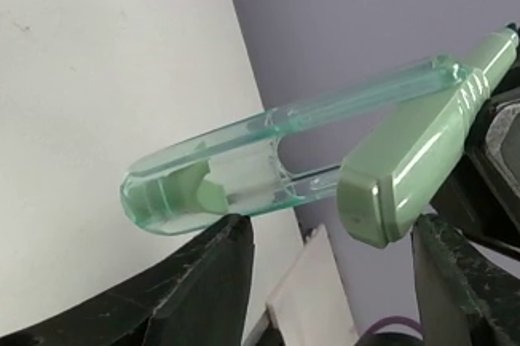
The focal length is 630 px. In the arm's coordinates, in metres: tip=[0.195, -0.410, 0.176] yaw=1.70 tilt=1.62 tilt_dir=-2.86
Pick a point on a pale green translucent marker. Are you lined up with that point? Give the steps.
Pale green translucent marker: pixel (227, 169)
Spot straight below the gripper: (329, 222)
Gap right in the picture ≈ -0.017 m
Gap up in the picture ≈ 0.007 m
Picture right, in the arm's axes = (cos(yaw), sin(yaw)) = (cos(1.70), sin(1.70)) = (-0.129, 0.992)
Picture up, in the arm's axes = (-sin(yaw), cos(yaw)) = (-0.992, -0.129)
Move = gap right * picture right + gap up * picture up = -0.017 * (-0.129, 0.992) + 0.007 * (-0.992, -0.129) = (-0.005, -0.018) m
Target = tip + move = (0.195, -0.410) + (-0.005, -0.018) = (0.190, -0.428) m
Distance to move = sqrt((-0.005)^2 + (-0.018)^2) = 0.019 m
Lined up (within 0.02 m)? 0.019 < 0.02, so yes
